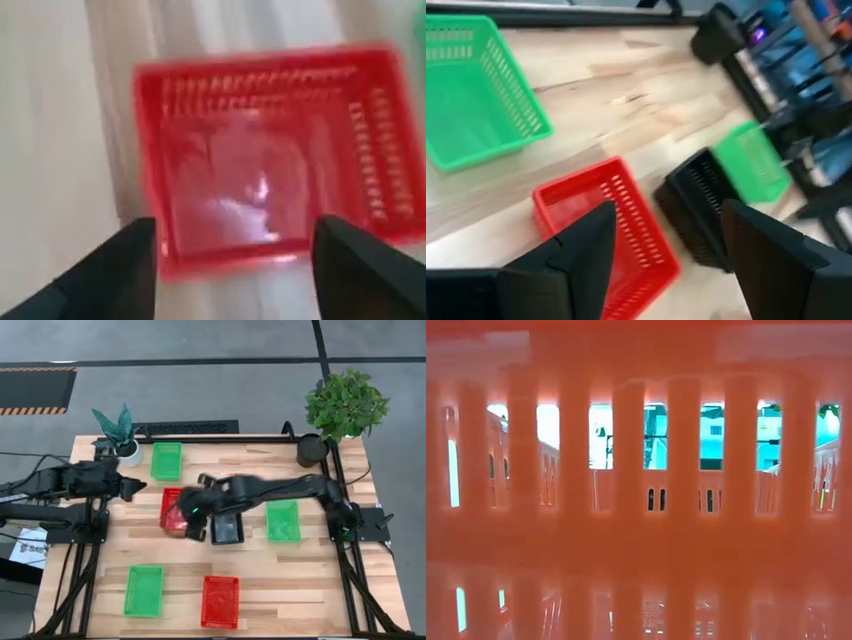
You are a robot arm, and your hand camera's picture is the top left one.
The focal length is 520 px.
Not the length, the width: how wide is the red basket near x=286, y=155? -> ~15.7 centimetres
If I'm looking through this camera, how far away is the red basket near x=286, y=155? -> ~34.9 centimetres
